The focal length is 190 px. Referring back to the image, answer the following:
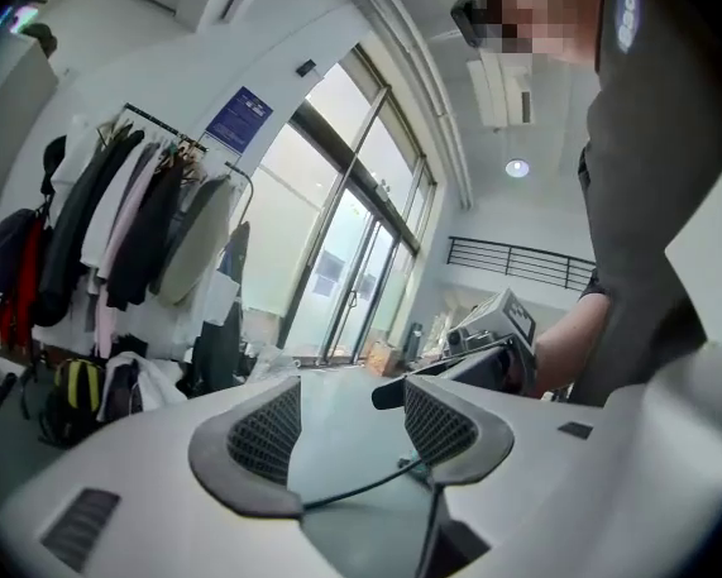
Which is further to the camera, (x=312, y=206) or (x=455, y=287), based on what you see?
(x=455, y=287)

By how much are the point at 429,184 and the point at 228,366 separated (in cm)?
508.8

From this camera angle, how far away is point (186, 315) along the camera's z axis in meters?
0.681

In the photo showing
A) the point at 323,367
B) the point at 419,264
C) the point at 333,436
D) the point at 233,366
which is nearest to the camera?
the point at 233,366

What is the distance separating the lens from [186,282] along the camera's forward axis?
0.614 meters

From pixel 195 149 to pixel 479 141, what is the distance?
561.4 centimetres

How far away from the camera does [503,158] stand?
3.719 m

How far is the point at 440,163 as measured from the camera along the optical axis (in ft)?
11.906

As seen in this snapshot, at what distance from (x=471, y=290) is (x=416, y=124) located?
396.2 centimetres

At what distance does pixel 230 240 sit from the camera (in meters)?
0.964

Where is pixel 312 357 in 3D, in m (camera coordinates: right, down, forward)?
(-0.638, 0.920, 2.440)

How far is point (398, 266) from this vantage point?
3.745 m

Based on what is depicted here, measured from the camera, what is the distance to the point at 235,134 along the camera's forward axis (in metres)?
0.913

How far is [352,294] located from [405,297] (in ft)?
5.580

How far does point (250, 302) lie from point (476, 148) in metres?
5.907

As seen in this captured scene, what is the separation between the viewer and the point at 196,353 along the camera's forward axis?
952 mm

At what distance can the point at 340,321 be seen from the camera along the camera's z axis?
2702 millimetres

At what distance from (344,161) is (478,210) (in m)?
4.430

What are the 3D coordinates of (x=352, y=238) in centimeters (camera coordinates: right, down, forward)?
(-11.8, -68.7, 253.6)

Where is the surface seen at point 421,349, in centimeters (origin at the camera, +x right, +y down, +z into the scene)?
(160.1, 160.0, 483.3)

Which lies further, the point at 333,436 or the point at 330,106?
the point at 330,106

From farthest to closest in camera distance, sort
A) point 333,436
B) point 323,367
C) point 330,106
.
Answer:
point 323,367 → point 330,106 → point 333,436

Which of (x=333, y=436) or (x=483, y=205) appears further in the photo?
(x=483, y=205)
